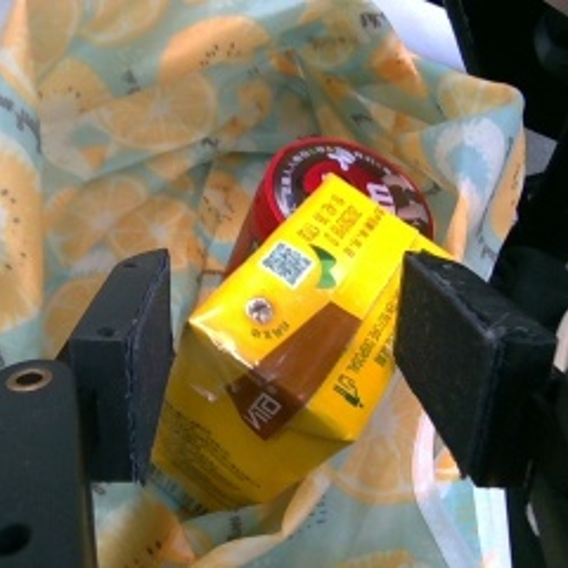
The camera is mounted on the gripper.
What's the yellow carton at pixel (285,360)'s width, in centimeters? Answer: Approx. 3.9 cm
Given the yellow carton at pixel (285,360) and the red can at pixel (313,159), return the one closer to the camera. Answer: The yellow carton
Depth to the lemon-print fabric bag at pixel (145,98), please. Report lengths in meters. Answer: Approx. 0.196 m
